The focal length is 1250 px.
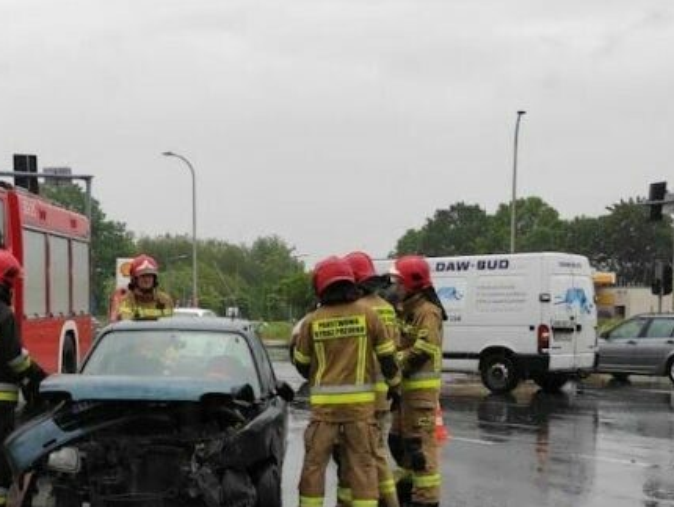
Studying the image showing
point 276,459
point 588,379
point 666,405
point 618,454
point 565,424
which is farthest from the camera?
point 588,379

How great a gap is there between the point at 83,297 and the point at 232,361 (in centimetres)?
1042

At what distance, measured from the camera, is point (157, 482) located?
747 centimetres

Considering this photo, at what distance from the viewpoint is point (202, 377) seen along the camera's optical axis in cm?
843

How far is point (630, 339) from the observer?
2664 cm

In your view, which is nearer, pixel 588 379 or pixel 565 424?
pixel 565 424

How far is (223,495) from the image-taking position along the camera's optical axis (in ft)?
24.8

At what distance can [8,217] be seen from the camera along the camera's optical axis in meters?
14.8

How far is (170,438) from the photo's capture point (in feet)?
24.5

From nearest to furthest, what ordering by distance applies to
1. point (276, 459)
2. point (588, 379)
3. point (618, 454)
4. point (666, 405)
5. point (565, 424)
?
point (276, 459)
point (618, 454)
point (565, 424)
point (666, 405)
point (588, 379)

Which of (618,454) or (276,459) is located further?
(618,454)

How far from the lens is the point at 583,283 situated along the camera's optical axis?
22480 millimetres

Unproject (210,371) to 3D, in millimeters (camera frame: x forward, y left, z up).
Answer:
(8609, 872, -816)

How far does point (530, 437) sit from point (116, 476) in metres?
8.59

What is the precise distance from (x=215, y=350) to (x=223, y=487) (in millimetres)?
1501

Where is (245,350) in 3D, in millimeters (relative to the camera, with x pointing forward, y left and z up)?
(8981, 659, -701)

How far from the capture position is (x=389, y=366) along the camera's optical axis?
8.62 meters

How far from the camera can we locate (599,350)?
27130 mm

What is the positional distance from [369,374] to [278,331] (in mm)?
50854

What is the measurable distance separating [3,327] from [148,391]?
51.2 inches

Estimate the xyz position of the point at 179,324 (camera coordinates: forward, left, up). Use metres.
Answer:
(9.16, 1.16, -0.52)

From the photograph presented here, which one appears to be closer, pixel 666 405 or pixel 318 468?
pixel 318 468

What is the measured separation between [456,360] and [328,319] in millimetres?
14783
